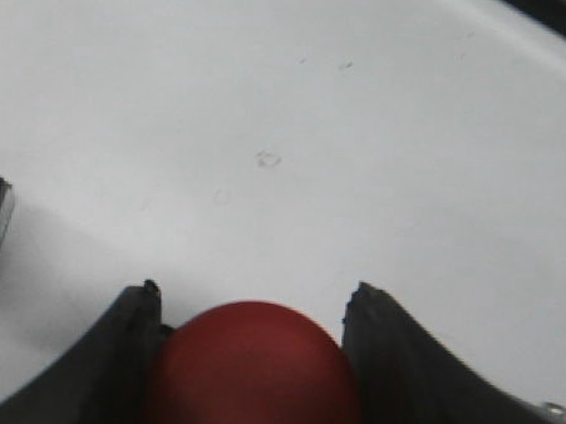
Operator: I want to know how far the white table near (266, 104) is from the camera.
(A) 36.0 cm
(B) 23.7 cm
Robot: (B)
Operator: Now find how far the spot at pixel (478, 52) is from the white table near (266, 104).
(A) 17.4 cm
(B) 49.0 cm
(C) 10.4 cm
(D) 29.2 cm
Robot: (C)
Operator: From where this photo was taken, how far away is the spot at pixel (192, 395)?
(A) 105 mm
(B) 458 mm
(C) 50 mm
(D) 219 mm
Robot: (A)
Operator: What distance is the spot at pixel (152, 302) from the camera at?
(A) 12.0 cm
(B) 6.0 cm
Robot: (A)
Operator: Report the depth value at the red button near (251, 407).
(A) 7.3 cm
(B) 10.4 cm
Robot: (B)
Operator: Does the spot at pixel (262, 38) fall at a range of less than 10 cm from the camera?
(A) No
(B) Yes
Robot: (A)
